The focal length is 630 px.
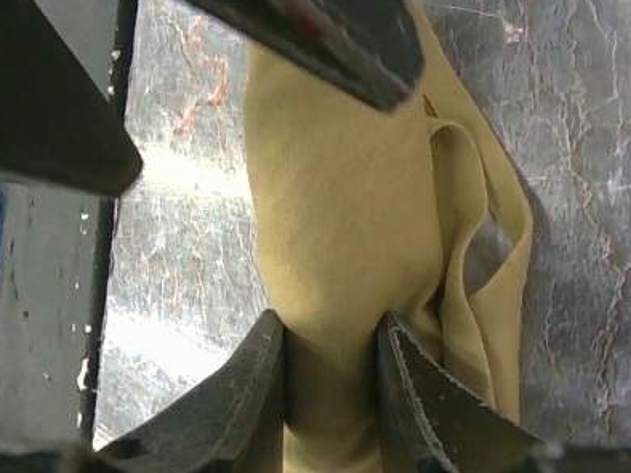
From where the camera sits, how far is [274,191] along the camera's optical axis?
0.128 metres

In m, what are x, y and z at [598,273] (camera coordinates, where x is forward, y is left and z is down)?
(0.134, -0.062, 0.008)

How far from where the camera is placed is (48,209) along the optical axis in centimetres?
23.7

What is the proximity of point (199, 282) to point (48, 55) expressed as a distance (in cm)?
9.6

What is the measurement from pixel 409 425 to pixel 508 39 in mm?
94

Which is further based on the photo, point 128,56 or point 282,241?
point 128,56

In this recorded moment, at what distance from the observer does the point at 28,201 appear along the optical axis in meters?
0.243

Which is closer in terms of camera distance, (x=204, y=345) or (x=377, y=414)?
(x=377, y=414)

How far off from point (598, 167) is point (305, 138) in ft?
0.208

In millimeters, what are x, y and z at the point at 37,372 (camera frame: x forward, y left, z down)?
(252, 109, 53)

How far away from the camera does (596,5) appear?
0.418 feet

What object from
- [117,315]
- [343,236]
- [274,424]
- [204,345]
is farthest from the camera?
[117,315]

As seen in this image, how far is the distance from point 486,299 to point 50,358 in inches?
7.18

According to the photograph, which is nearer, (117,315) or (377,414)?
(377,414)

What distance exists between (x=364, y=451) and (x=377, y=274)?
0.129ft

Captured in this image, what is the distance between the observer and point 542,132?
0.137m

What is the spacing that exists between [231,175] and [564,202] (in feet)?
0.315

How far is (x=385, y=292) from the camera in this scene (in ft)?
0.428

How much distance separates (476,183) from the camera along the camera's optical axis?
0.138 m

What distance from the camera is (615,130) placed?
0.421 ft

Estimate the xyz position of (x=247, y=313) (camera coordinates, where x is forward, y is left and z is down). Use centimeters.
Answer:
(19.0, 2.0, 2.3)

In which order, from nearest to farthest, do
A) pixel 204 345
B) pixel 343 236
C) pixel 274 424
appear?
pixel 274 424, pixel 343 236, pixel 204 345

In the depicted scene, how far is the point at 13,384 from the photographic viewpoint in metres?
0.260
